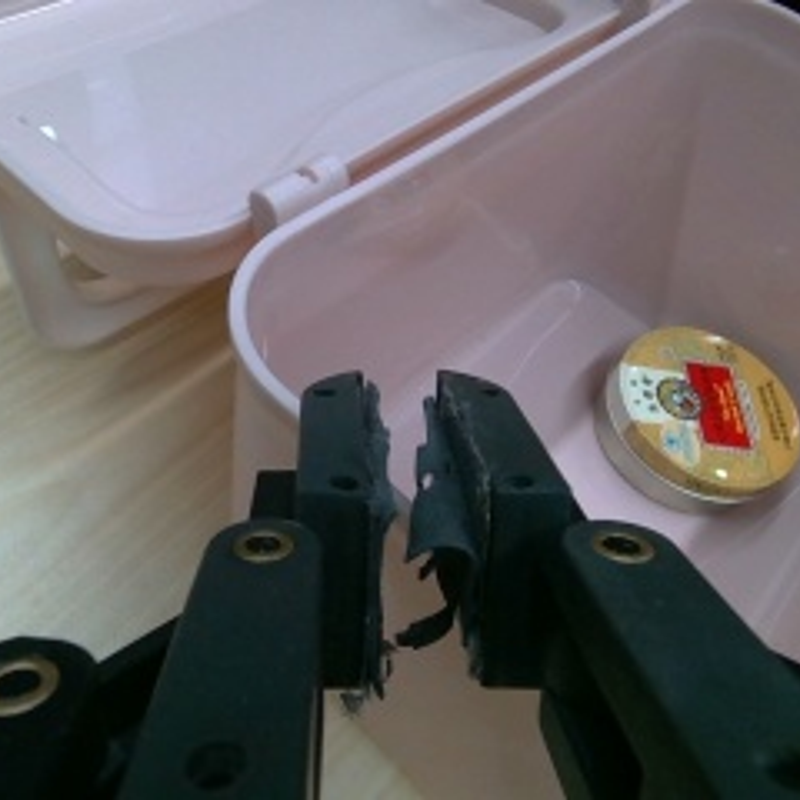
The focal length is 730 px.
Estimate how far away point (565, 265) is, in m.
0.306
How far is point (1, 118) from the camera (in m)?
0.190
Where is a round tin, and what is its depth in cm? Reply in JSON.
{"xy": [701, 425], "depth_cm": 25.7}
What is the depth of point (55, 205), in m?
0.148
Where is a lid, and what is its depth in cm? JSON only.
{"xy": [145, 108], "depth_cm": 20.7}
